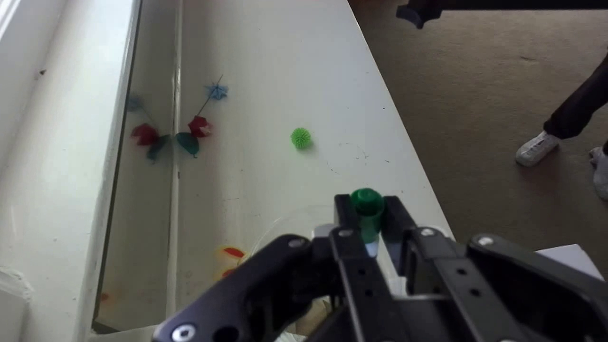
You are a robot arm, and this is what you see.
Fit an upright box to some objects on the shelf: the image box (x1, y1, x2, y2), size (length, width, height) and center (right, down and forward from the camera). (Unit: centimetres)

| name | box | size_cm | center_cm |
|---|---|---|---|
| green spiky ball | [291, 128, 312, 149] | [3.6, 2.7, 2.8] | [-0.7, -5.8, 65.5] |

